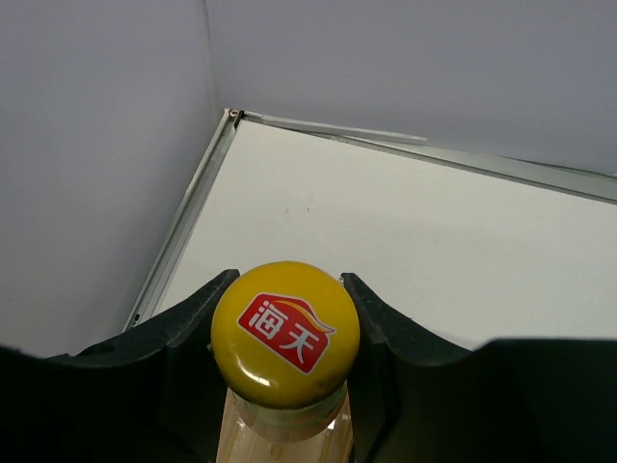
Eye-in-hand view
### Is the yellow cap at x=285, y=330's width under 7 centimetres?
Yes

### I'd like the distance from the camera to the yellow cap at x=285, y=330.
Approximately 82 millimetres.

